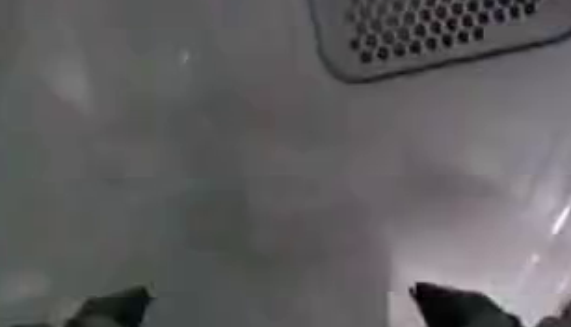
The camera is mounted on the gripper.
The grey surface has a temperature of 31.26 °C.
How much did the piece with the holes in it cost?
Can't tell from the photo.
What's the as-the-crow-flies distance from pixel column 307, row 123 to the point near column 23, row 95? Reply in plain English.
Approximately 0.165m.
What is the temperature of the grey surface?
31.26 °C
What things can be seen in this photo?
A grey surface, a perforated panel, and two dark gripper tips.
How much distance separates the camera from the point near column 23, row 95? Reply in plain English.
Roughly 0.334m from the viewpoint.
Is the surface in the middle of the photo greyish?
Yes, it is.
